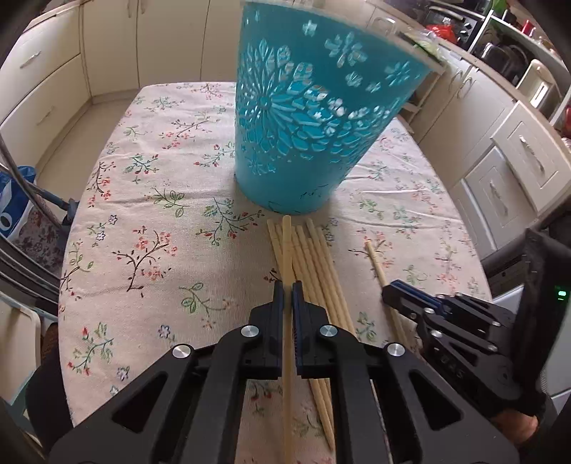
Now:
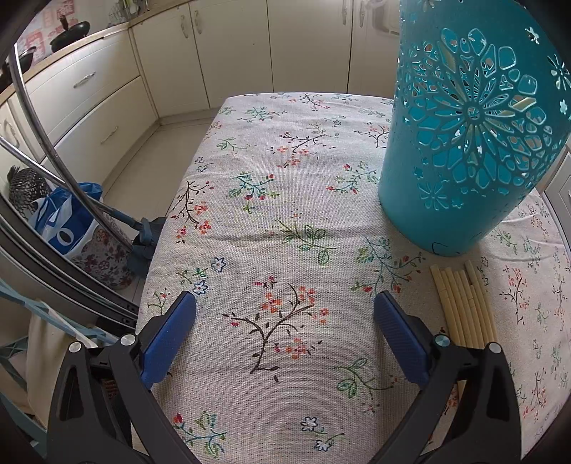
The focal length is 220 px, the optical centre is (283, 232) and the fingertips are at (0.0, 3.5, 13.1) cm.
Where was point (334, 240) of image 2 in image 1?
[189, 200]
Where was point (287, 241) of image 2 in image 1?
[157, 202]
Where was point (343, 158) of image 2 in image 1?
[214, 139]
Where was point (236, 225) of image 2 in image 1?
[127, 192]
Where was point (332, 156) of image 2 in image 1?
[206, 138]
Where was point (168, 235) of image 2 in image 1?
[84, 202]
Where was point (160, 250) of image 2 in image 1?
[78, 213]
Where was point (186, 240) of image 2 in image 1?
[94, 204]
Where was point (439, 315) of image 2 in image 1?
[271, 258]
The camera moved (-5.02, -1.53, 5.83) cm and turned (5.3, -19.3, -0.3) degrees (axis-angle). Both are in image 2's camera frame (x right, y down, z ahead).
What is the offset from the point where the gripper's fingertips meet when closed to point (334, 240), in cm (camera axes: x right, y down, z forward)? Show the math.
Match in image 1: (189, 200)
Lens distortion: too large to triangulate
Estimated depth ≈ 13.7 cm
Right of the camera = (x - centre x) · depth / focal length = (334 - 283) · 13.7 / 220 = 3.2 cm
Down from the camera = (y - centre y) · depth / focal length = (240 - 232) · 13.7 / 220 = 0.5 cm
From the fingertips = (right, down, depth) - fingertips = (3.2, 0.5, 13.7) - (0.0, 3.5, 13.1) = (3.2, -3.0, 0.6) cm
Between the fingers? no
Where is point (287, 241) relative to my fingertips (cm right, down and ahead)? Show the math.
Match in image 1: (157, 202)
Lens distortion: too large to triangulate
Estimated depth ≈ 13.8 cm
Right of the camera = (x - centre x) · depth / focal length = (287 - 283) · 13.8 / 220 = 0.3 cm
Down from the camera = (y - centre y) · depth / focal length = (241 - 232) · 13.8 / 220 = 0.6 cm
From the fingertips = (right, down, depth) - fingertips = (0.3, 0.6, 13.8) - (0.0, 3.5, 13.1) = (0.3, -2.9, 0.7) cm
Between the fingers? no
